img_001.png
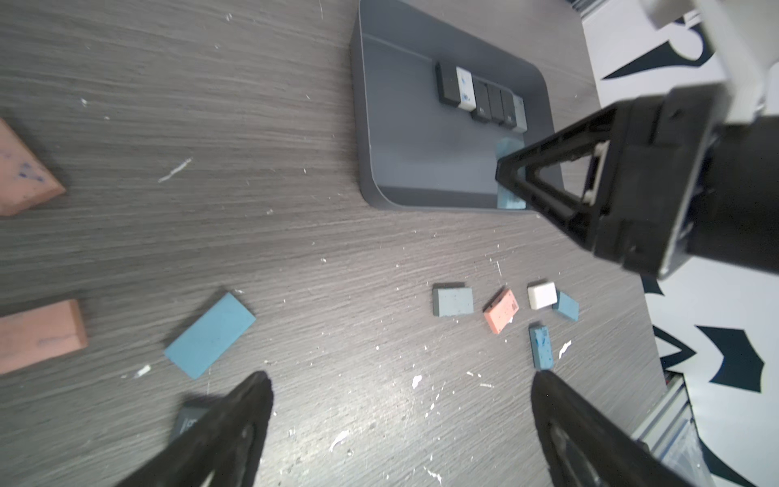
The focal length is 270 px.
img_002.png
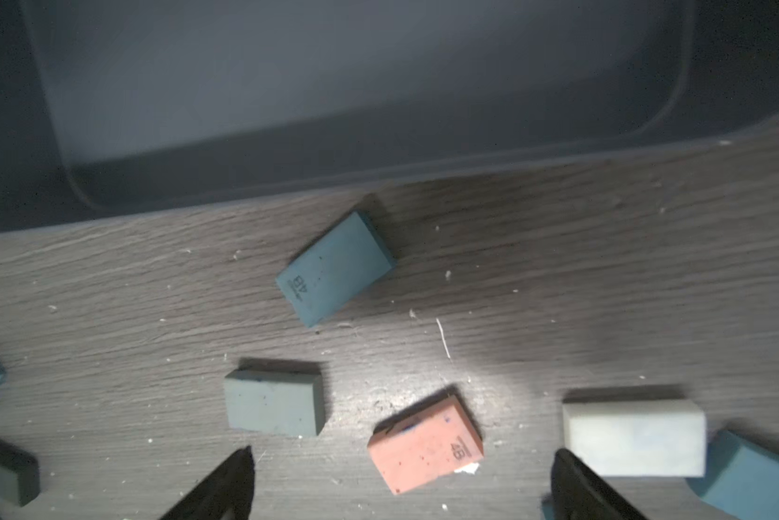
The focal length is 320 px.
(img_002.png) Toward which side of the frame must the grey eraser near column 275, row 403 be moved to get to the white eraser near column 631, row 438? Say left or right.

right

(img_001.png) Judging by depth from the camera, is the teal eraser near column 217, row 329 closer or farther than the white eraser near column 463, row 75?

closer

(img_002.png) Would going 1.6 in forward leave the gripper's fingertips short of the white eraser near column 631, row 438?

no

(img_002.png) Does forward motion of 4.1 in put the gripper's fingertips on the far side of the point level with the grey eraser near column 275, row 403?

yes

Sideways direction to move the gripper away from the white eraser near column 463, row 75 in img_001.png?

left

